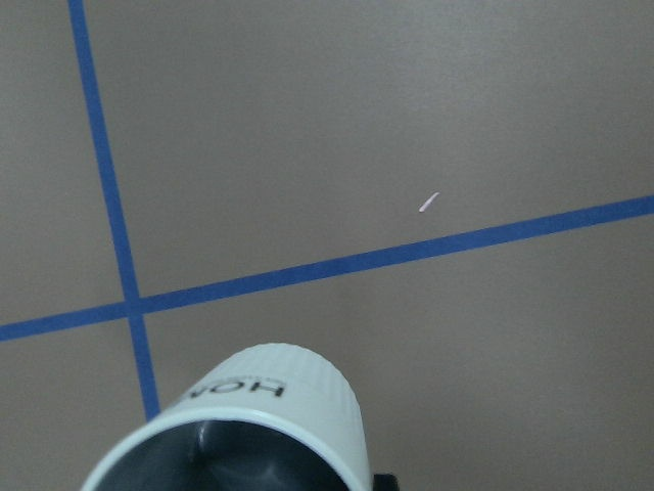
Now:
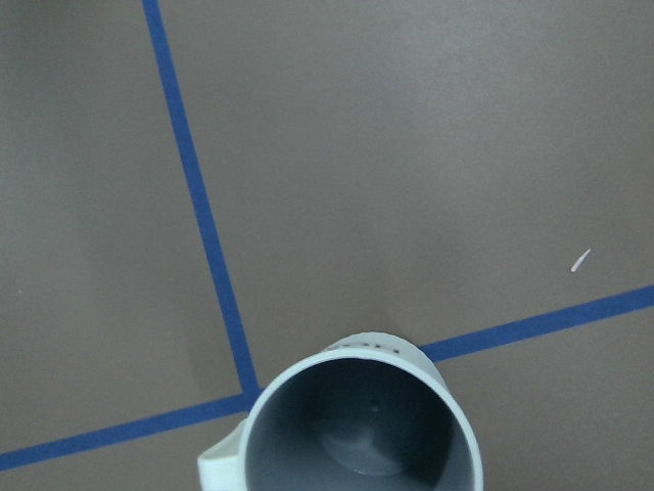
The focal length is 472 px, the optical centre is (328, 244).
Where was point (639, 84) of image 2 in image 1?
[498, 48]
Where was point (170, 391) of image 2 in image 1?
[58, 296]
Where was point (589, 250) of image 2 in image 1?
[436, 193]
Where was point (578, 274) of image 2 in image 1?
[425, 214]
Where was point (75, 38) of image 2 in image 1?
out of view
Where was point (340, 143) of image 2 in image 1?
[230, 79]
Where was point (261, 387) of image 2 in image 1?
[141, 297]
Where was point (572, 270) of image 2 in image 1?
[420, 210]
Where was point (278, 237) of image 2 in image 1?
[166, 162]
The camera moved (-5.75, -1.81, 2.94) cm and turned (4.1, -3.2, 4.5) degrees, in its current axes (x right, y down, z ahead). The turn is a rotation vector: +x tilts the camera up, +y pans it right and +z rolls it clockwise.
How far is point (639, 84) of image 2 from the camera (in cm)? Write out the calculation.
Same point in image 1: (498, 48)
Lens distortion: small
Without the rotation = (498, 48) rotated by (-4.1, 3.2, -4.5) degrees = (509, 69)
Shift in x = 509 − 639 = -130 px
Pixels from centre = 509 − 328 = 181 px
Depth = (focal length × move right − pixels from centre × move ahead) ÷ shift = (472 × (-5.75) − 181 × 2.94) ÷ (-130) = (-2714 − 532.14) ÷ (-130) = -3246.14 ÷ (-130) = 25.0 cm
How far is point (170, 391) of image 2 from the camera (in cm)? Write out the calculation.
Same point in image 1: (58, 296)
Lens distortion: small
Without the rotation = (58, 296) rotated by (-4.1, 3.2, -4.5) degrees = (95, 348)
Shift in x = 95 − 170 = -75 px
Pixels from centre = 95 − 328 = -233 px
Depth = (focal length × move right − pixels from centre × move ahead) ÷ shift = (472 × (-5.75) − (-233) × 2.94) ÷ (-75) = (-2714 − (-685.02)) ÷ (-75) = -2028.98 ÷ (-75) = 27.1 cm
